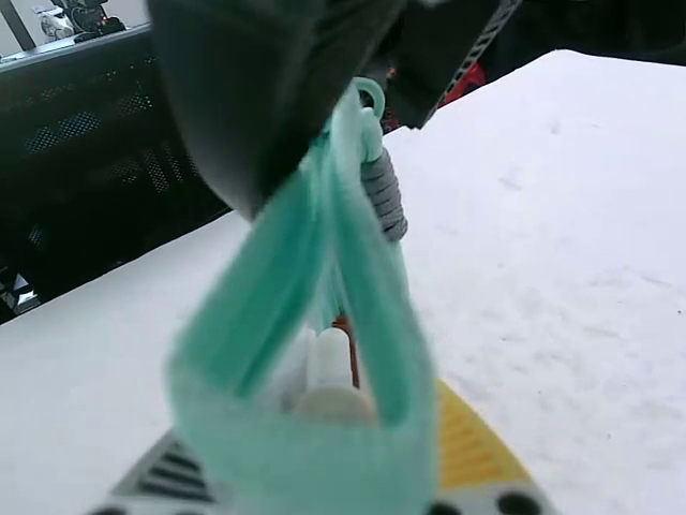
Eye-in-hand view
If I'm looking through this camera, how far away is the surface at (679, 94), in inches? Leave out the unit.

21.9

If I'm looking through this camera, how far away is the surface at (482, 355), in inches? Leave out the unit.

12.3

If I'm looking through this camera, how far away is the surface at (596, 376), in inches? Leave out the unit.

11.3

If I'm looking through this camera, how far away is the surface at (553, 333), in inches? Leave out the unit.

12.5

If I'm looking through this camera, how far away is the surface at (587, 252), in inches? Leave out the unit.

14.6

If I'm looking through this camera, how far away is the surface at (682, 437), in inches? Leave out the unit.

9.8

